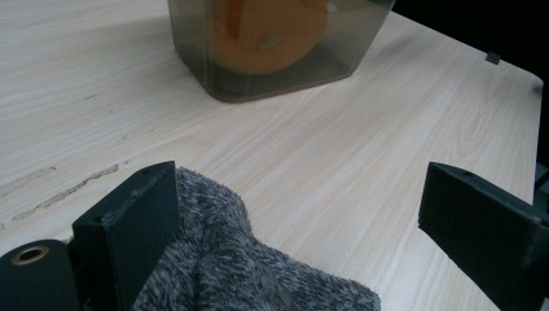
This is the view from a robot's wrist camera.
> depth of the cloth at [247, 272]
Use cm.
The cloth at [247, 272] sits about 12.2 cm away.
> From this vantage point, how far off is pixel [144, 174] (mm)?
Around 81 mm.
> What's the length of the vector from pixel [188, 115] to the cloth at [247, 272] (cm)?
They're about 16.2 cm apart.
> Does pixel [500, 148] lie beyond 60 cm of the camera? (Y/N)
N
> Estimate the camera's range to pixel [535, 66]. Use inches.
Somewhere near 20.5 in.
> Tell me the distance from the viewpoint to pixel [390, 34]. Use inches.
About 18.8 in.
